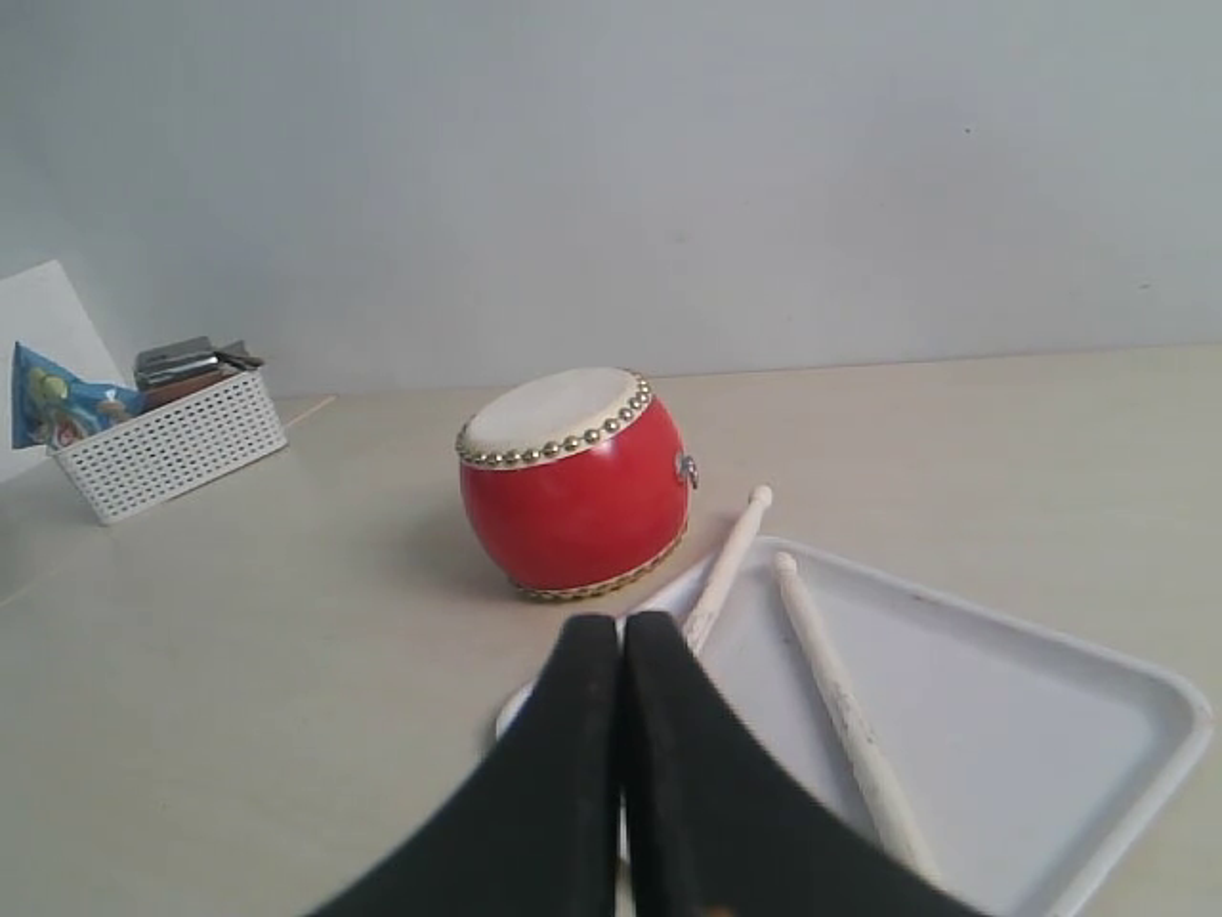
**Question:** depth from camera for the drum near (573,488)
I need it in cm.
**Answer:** From where the picture was taken, the drum near (573,488) is about 51.7 cm away.

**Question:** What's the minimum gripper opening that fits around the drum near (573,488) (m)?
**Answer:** For the drum near (573,488), the width is 0.135 m.

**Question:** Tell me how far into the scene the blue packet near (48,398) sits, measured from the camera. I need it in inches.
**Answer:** From the viewpoint of this photo, the blue packet near (48,398) is 37.3 in away.

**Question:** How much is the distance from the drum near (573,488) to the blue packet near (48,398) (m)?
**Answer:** The segment joining the drum near (573,488) and the blue packet near (48,398) has a length of 0.692 m.

